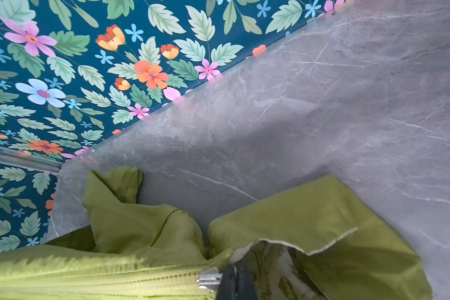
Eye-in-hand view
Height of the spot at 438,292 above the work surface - 0.0 cm
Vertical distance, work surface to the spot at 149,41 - 13.6 cm
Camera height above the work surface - 31.8 cm
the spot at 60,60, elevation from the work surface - 20.3 cm
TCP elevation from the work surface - 22.4 cm
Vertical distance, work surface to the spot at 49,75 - 19.7 cm
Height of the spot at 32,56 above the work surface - 23.3 cm
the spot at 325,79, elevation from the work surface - 0.0 cm
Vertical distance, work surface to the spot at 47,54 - 22.2 cm
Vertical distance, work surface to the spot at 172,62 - 7.7 cm
